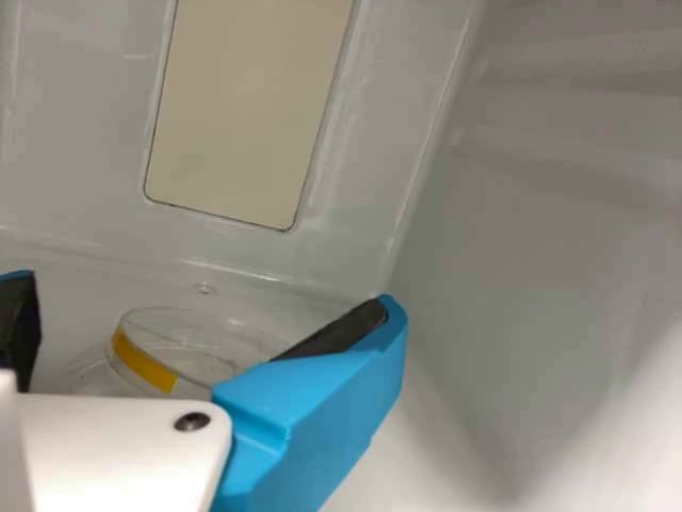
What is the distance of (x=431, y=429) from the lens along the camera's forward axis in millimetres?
228

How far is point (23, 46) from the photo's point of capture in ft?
0.861

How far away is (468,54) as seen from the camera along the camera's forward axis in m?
0.297

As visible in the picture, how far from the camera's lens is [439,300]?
0.934 ft

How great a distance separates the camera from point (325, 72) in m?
0.286

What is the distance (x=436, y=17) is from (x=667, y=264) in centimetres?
20.1

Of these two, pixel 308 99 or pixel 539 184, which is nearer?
pixel 539 184

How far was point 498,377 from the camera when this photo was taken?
0.736 ft

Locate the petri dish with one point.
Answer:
(207,348)

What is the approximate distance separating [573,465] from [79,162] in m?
0.295

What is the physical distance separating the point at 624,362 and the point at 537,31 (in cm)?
17.1

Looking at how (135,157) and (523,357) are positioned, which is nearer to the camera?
(523,357)

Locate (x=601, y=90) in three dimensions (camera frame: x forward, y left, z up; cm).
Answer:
(19.9, -10.7, 6.8)

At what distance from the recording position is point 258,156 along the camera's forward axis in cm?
29.8

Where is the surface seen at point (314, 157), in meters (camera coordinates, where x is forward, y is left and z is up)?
(0.304, 0.017, 0.062)

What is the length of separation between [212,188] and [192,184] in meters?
0.012

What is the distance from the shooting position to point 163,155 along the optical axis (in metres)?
0.291

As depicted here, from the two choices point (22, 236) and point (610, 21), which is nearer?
point (610, 21)
